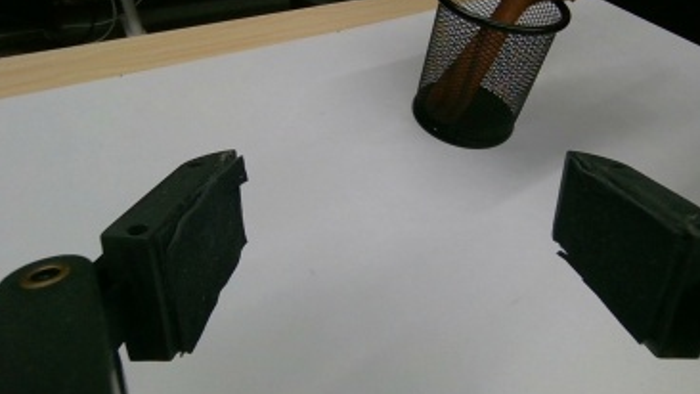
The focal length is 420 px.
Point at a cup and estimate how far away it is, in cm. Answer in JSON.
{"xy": [486, 54], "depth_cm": 26.0}
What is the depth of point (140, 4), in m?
1.650
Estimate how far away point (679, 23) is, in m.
0.646
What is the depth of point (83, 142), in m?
0.270
